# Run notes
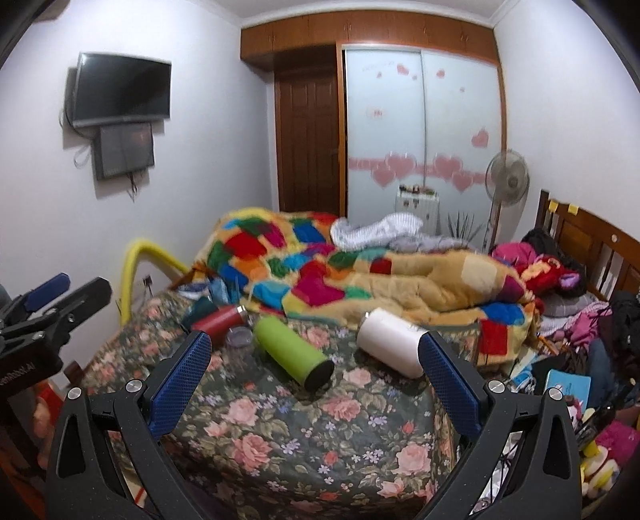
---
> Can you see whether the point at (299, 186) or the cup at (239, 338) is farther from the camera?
The point at (299, 186).
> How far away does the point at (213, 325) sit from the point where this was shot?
Around 46.9 centimetres.
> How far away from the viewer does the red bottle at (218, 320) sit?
Around 48.1 centimetres.
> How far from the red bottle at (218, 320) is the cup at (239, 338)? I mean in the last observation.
Around 11.6 centimetres.
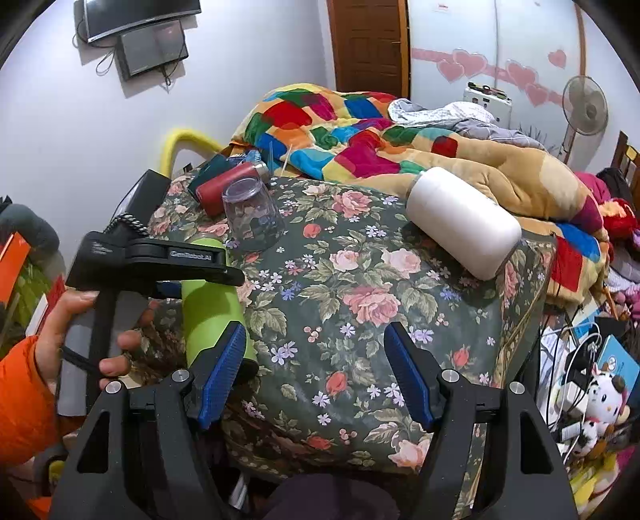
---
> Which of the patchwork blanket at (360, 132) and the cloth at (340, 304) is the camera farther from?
The patchwork blanket.
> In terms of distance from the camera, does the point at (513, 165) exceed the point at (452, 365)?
Yes.
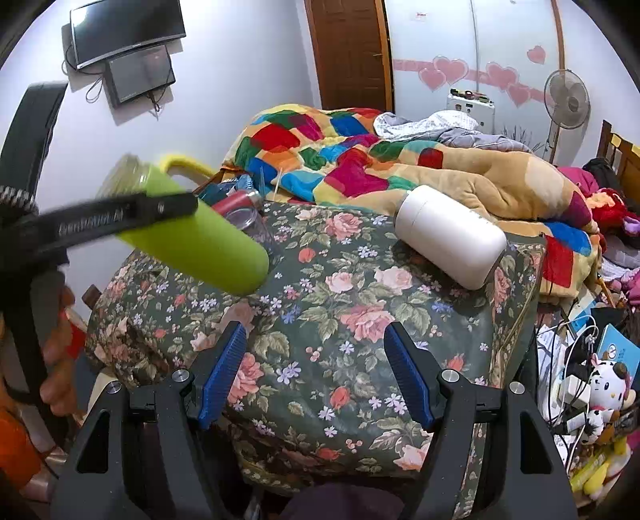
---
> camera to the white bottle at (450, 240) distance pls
Around 24.3 centimetres.
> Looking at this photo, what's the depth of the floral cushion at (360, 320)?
Around 27.3 centimetres.
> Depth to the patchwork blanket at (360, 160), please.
Around 66.7 centimetres.
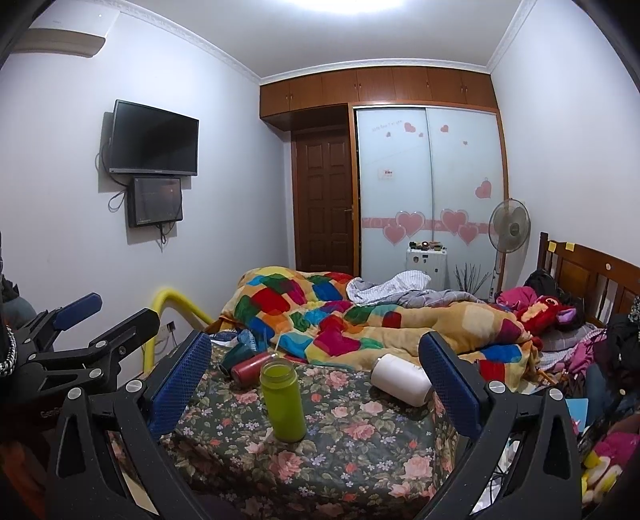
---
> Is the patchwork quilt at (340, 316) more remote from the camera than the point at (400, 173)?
No.
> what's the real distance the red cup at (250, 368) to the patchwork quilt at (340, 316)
Around 56.8 centimetres.
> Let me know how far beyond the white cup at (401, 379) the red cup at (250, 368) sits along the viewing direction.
Around 10.5 centimetres.
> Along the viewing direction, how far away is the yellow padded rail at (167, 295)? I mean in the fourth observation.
Around 139.9 centimetres.
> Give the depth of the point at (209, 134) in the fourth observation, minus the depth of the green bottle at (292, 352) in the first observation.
131.3 centimetres.
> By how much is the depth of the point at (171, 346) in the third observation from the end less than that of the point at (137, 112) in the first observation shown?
68.7 centimetres.
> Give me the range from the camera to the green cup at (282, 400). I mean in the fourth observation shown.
Around 35.1 centimetres.
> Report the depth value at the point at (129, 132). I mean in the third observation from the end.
Around 88.6 centimetres.
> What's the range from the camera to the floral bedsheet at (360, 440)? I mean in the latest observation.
Around 37.7 centimetres.
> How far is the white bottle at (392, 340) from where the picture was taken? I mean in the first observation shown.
Around 38.0 centimetres.
